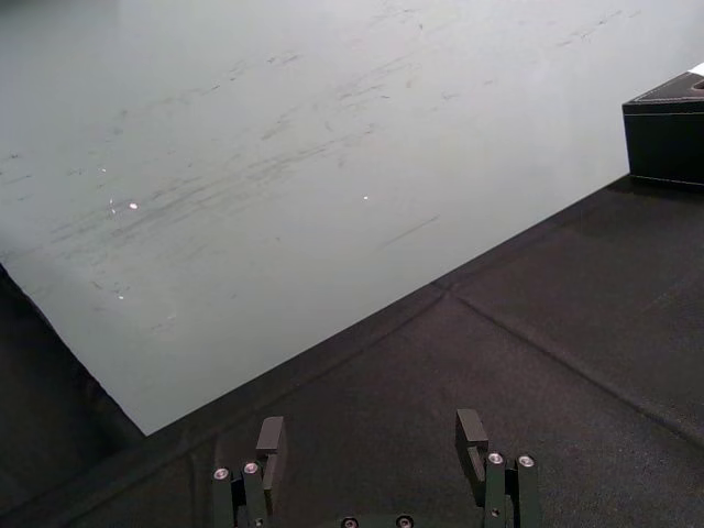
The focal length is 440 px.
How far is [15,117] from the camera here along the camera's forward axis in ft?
1.859

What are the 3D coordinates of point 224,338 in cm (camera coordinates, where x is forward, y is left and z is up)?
(72.3, 21.7, -12.3)

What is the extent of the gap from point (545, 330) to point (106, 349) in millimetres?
625

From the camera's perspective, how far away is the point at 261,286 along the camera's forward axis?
28.13 inches

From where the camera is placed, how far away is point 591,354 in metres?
0.354

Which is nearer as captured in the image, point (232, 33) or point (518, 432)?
point (518, 432)

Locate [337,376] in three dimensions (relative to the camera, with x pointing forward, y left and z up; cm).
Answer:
(50.3, 2.1, -13.0)

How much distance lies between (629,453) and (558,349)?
0.422 ft

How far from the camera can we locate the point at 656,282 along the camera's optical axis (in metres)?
0.390

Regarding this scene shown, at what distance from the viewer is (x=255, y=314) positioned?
0.726 metres

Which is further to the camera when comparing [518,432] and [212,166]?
[212,166]

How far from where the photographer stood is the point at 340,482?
0.365 meters

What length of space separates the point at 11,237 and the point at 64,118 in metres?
0.181

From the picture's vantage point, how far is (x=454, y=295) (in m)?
0.547

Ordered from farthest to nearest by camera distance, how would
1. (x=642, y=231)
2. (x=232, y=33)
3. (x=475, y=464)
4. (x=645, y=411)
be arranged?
(x=232, y=33)
(x=642, y=231)
(x=645, y=411)
(x=475, y=464)

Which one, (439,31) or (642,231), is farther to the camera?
(439,31)

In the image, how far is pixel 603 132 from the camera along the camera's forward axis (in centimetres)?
83.0

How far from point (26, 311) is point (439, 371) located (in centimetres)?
57.5

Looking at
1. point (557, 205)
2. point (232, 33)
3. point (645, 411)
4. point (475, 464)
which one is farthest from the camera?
point (557, 205)

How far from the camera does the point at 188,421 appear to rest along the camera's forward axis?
0.552 meters

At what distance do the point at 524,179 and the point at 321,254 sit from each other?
40.2 centimetres

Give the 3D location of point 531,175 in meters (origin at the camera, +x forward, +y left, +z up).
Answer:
(0.809, -0.327, 0.165)

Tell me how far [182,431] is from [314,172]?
1.342 feet
